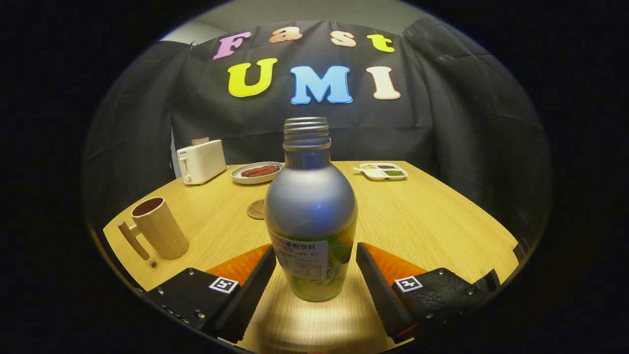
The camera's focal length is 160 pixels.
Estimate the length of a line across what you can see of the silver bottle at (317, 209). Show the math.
Actual size ≈ 5.8 cm
Opposite edges: (265, 209), (357, 209)
Apparent size = 357 − 265 = 92 px
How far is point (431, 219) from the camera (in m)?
0.247
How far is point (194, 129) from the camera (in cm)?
76.6
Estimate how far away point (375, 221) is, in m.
0.269
